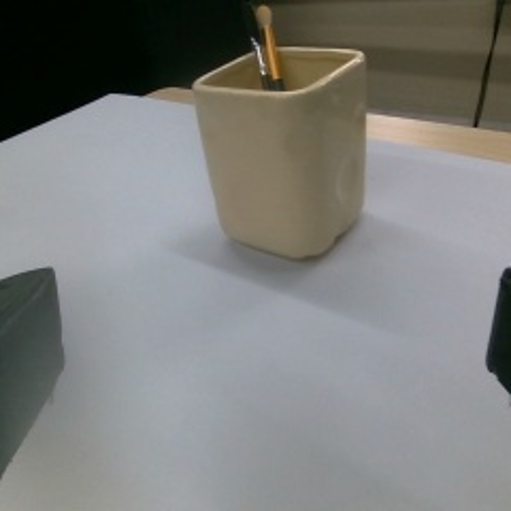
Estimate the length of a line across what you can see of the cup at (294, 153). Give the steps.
Real size ≈ 9.7 cm
Opposite edges: (205, 153), (365, 153)
Size in the image = 365 - 205 = 160 px
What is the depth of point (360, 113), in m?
0.271
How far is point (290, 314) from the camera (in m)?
0.259
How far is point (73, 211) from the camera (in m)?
0.399
